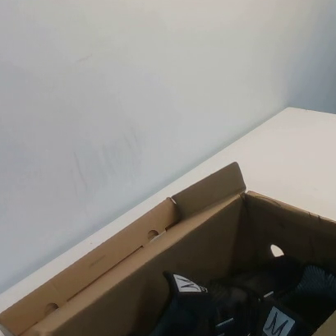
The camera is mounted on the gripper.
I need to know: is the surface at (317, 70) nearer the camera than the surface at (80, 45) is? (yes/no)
no

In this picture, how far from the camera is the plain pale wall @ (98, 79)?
The camera is 81.7 centimeters from the plain pale wall @ (98, 79).

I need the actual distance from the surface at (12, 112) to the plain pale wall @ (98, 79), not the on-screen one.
It's about 14.8 centimeters.

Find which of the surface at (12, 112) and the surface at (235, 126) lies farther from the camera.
The surface at (235, 126) is further away.

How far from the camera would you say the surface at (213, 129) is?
I'd say 102.2 centimeters.

